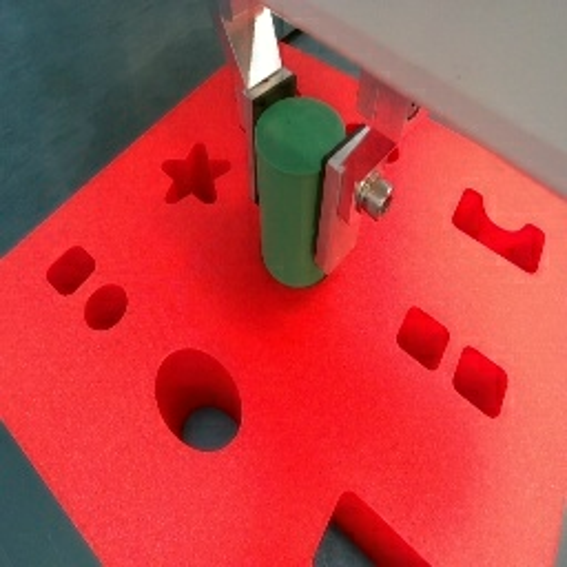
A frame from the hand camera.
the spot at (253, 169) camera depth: 14 centimetres
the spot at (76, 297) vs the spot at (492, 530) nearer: the spot at (492, 530)
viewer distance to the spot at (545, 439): 13 centimetres
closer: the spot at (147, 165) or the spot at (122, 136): the spot at (147, 165)
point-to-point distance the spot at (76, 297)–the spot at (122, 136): 13 centimetres
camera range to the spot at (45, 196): 22 centimetres
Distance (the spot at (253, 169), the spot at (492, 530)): 13 centimetres
